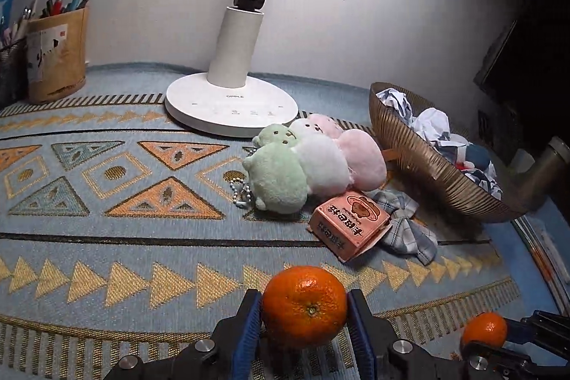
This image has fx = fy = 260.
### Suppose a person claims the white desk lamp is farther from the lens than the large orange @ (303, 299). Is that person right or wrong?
right

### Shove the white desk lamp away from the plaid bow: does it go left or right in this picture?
left

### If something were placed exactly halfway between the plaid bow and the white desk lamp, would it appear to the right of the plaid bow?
no

